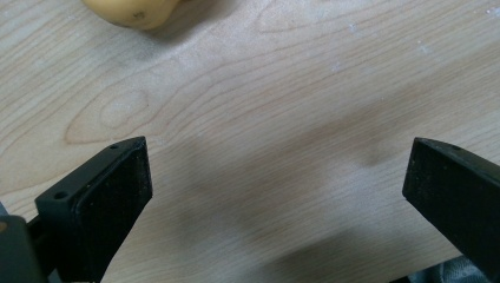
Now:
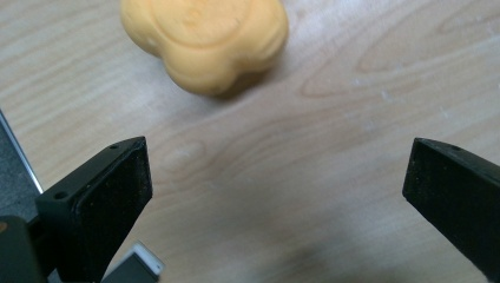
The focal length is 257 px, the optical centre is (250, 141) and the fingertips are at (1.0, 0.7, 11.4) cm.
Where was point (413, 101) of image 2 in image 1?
[386, 35]
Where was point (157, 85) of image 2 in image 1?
[86, 25]
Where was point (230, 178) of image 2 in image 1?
[178, 132]
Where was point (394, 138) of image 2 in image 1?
[364, 80]
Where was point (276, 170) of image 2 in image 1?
[229, 121]
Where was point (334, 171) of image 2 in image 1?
[294, 120]
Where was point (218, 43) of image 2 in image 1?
out of view
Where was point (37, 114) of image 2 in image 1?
out of view
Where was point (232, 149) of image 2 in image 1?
[178, 98]
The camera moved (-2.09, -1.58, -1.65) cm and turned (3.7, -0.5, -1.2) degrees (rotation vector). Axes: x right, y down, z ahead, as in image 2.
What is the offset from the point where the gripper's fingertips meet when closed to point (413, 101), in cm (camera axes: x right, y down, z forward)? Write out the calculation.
Match in image 1: (386, 35)
Lens distortion: small
Without the rotation = (386, 35) rotated by (-3.7, 0.5, 1.2) degrees = (388, 56)
Shift in y = 56 - 101 = -45 px
Pixels from centre = 56 - 141 = -85 px
Depth = (focal length * move down - pixels from centre * move ahead) / shift = (257 * (-1.58) - (-85) * (-1.65)) / (-45) = (-406.06 - 140.25) / (-45) = -546.31 / (-45) = 12.1 cm
Right of the camera = (x - centre x) * depth / focal length = (413 - 250) * 12.1 / 257 = 7.7 cm
Down from the camera = (y - centre y) * depth / focal length = (101 - 141) * 12.1 / 257 = -1.9 cm
From the fingertips = (right, down, depth) - fingertips = (7.7, -1.9, 12.1) - (1.0, 0.7, 11.4) = (6.7, -2.6, 0.7) cm
Between the fingers? no
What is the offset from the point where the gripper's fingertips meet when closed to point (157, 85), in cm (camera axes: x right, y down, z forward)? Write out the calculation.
Match in image 1: (86, 25)
Lens distortion: small
Without the rotation = (86, 25) rotated by (-3.7, 0.5, 1.2) degrees = (96, 42)
Shift in x = 96 - 157 = -61 px
Pixels from centre = 96 - 250 = -154 px
Depth = (focal length * move right - pixels from centre * move ahead) / shift = (257 * (-2.09) - (-154) * (-1.65)) / (-61) = (-537.13 - 254.1) / (-61) = -791.23 / (-61) = 13.0 cm
Right of the camera = (x - centre x) * depth / focal length = (157 - 250) * 13.0 / 257 = -4.7 cm
Down from the camera = (y - centre y) * depth / focal length = (85 - 141) * 13.0 / 257 = -2.8 cm
From the fingertips = (right, down, depth) - fingertips = (-4.7, -2.8, 13.0) - (1.0, 0.7, 11.4) = (-5.7, -3.5, 1.6) cm
Between the fingers? no
